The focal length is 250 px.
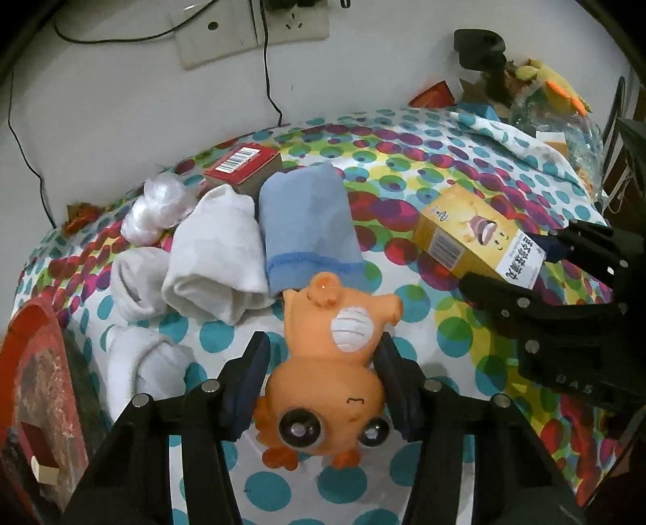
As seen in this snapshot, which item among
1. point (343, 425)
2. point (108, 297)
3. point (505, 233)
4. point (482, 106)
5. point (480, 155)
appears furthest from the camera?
point (482, 106)

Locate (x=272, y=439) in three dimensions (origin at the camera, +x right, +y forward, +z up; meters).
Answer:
(-0.020, 0.085, -0.068)

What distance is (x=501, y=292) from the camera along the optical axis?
0.354 ft

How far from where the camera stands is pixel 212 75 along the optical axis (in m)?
0.193

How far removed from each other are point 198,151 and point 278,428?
12.57 inches

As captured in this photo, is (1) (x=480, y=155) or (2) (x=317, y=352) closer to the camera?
(2) (x=317, y=352)

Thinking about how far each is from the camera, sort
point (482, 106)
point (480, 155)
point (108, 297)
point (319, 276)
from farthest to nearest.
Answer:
1. point (482, 106)
2. point (480, 155)
3. point (108, 297)
4. point (319, 276)

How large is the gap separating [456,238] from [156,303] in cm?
18.2

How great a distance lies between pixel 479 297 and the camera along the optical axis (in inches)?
4.90

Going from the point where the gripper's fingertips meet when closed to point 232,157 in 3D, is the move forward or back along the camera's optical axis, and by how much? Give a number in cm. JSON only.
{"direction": "forward", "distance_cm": 3.5}

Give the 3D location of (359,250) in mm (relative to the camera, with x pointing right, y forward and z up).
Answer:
(24, 156, 15)

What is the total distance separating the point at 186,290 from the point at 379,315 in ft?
0.294

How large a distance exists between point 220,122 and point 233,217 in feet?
0.685

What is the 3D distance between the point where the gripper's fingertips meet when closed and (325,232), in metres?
0.058

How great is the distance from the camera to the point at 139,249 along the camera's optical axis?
12.5 cm

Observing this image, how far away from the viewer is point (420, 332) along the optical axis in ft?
0.432

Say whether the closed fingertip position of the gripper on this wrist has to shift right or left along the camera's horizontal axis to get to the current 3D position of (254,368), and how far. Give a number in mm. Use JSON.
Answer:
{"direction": "left", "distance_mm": 26}

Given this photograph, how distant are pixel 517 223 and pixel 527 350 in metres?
0.149

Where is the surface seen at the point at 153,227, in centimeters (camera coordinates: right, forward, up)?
(-14.1, 17.0, 3.9)

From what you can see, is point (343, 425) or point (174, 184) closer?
point (343, 425)

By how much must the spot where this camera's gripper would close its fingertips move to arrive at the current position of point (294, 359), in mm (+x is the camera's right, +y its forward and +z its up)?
(-11, -37, 1)

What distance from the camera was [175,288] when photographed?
0.341ft

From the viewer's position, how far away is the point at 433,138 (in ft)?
0.816

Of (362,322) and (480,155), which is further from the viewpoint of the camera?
(480,155)

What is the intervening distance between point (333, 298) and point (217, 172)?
0.131 meters

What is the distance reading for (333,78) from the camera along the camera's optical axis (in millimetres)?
246

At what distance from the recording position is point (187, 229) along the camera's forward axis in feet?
0.394
